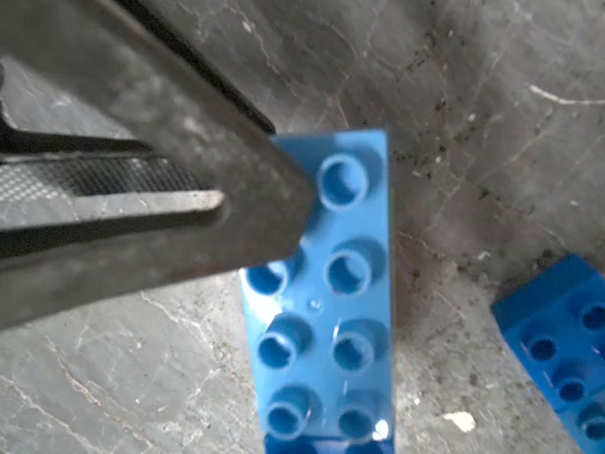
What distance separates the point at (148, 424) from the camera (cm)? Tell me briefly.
Estimated at 18.1cm.
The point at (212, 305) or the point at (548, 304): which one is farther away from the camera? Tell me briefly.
Looks like the point at (212, 305).
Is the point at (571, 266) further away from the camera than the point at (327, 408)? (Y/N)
Y
